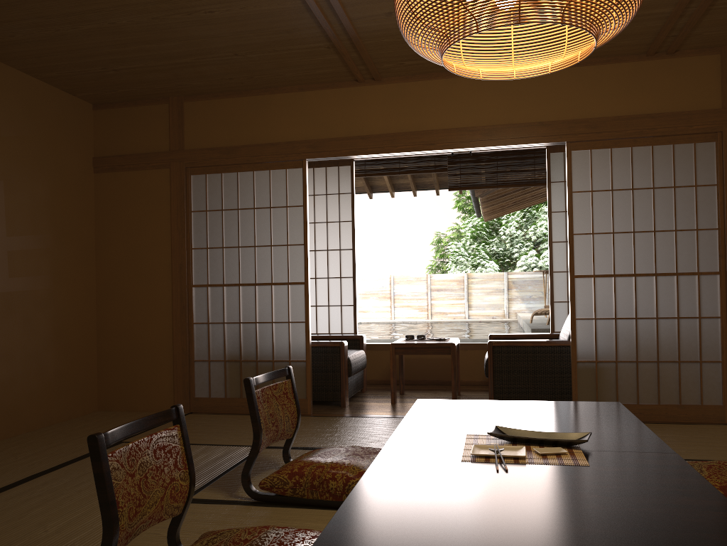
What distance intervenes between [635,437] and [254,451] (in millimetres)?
1575

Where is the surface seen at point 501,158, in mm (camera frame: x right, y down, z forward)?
(1356, -1249, 6180)

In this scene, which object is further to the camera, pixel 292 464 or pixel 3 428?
pixel 3 428

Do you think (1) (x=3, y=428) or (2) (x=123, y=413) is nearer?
(1) (x=3, y=428)

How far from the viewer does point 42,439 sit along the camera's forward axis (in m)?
4.14

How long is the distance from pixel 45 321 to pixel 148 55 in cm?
202

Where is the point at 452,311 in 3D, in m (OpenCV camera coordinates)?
(1.73, 0.49, 12.25)

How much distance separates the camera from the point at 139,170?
199 inches

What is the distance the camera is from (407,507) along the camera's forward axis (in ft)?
5.36

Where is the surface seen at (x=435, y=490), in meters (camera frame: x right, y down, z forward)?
(0.20, 0.57, 1.77)

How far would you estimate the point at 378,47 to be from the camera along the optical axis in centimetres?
407

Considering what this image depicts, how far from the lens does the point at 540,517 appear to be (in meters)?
1.54

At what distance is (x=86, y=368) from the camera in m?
4.99

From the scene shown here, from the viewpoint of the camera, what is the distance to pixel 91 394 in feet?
16.6

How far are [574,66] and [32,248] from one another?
401 centimetres

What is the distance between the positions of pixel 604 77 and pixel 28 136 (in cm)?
404

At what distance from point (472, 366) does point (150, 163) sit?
11.4ft

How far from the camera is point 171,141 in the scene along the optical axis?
197 inches

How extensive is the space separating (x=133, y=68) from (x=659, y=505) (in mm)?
4166

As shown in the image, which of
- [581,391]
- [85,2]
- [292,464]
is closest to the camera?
[292,464]

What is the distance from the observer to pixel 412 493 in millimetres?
1748

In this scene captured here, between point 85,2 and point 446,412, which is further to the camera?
point 85,2

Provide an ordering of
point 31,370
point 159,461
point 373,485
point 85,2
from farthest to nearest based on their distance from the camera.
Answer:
point 31,370 > point 85,2 > point 159,461 > point 373,485
